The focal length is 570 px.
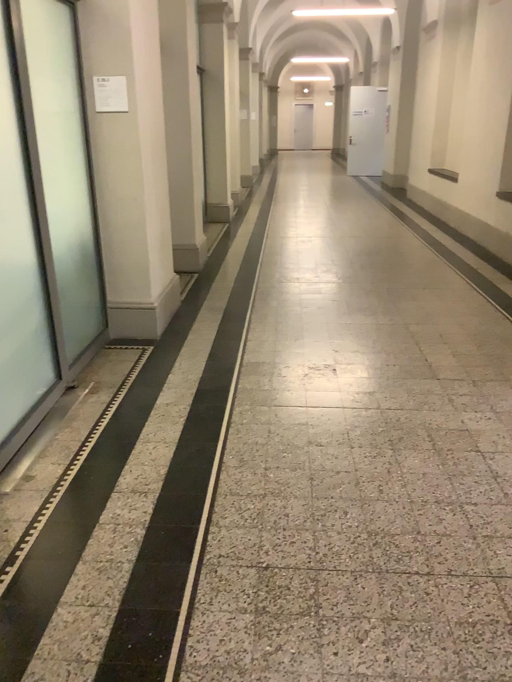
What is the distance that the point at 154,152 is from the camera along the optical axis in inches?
151

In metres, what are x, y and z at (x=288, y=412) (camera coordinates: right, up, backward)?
(0.18, -0.43, -3.03)

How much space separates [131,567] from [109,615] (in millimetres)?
211

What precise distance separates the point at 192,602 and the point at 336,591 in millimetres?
473

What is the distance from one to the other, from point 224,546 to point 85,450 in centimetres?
94

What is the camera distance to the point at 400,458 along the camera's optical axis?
2.63 meters

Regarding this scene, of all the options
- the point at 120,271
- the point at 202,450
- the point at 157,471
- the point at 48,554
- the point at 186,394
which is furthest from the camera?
the point at 120,271

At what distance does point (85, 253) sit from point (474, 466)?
2.59 meters

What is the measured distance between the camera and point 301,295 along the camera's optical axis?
496 cm

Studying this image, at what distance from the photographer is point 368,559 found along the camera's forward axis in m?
2.01

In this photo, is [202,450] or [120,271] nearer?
[202,450]

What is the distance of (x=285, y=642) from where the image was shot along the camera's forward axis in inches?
66.9

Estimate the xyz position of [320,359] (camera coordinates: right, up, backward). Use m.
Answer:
(0.42, -0.17, -3.70)

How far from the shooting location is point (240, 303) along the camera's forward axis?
189 inches

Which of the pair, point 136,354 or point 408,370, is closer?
point 408,370

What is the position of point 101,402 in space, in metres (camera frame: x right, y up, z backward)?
(-0.85, -0.38, -3.14)

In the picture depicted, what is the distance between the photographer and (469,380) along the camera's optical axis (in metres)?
3.40

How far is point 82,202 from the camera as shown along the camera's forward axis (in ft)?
11.7

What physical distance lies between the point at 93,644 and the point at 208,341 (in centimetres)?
250

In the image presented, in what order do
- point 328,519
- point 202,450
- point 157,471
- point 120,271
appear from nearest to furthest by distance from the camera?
point 328,519 → point 157,471 → point 202,450 → point 120,271

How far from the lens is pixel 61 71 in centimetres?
321

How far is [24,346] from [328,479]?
62.7 inches

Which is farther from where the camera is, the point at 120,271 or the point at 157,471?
the point at 120,271
